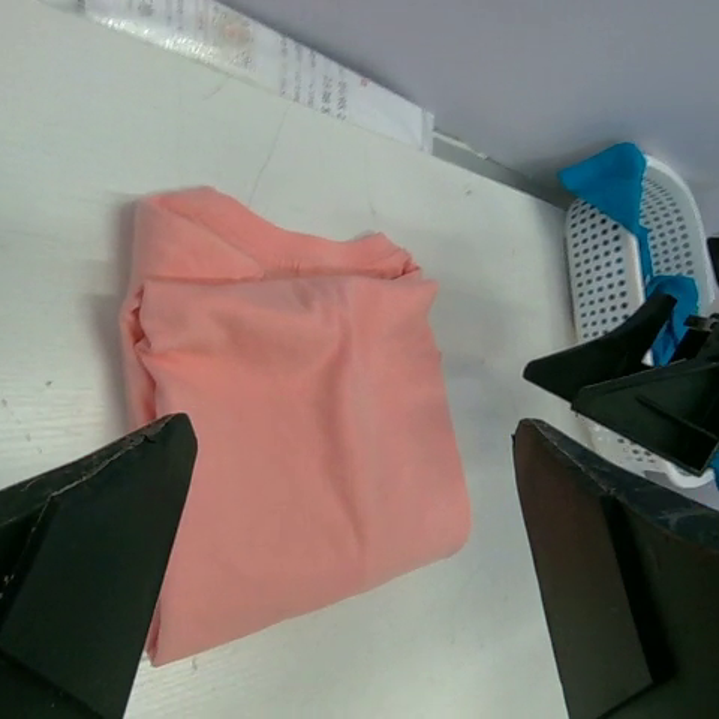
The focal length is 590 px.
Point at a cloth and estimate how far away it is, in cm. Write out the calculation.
Location: (291, 345)
Edge pixels: (279, 229), (311, 608)
Apparent size = √((311 - 279)² + (608 - 229)²) = 380 px
True size ≈ 22.9 cm
Depth = focal length · true size / apparent size = 590 · 22.9 / 380 = 35.6 cm
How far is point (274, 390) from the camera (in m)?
0.337
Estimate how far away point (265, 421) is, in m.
0.332
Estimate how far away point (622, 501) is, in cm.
9.0
